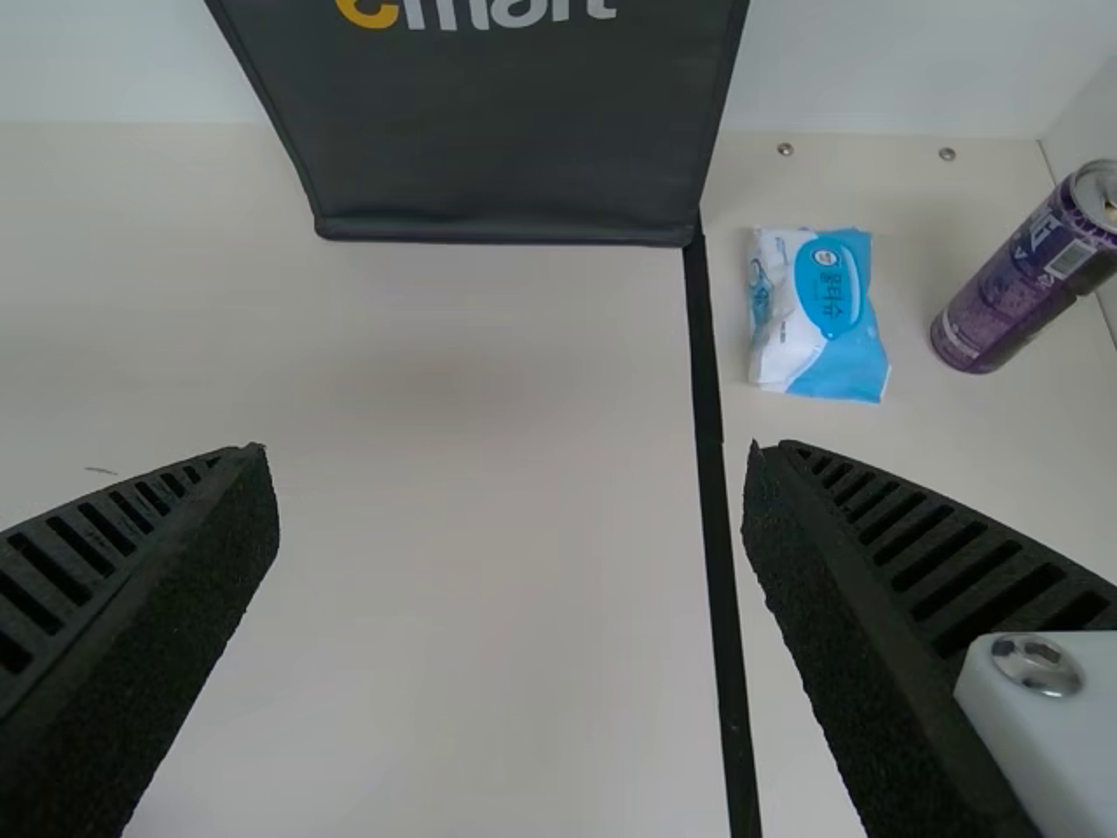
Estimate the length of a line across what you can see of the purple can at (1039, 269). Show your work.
Real span ≈ 5.2 cm
Opposite edges: (1007, 240), (1074, 301)
Apparent span = √((1074 - 1007)² + (301 - 240)²) = 91 px
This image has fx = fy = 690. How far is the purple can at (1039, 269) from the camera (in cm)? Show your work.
Depth = focal length · real span / apparent span = 690 · 5.2 / 91 = 39.4 cm
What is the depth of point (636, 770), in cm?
38.7
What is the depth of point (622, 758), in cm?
38.9
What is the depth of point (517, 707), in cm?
40.0
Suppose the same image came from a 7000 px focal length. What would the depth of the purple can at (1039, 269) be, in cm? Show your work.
Depth = focal length · real span / apparent span = 7000 · 5.2 / 91 = 400.0 cm
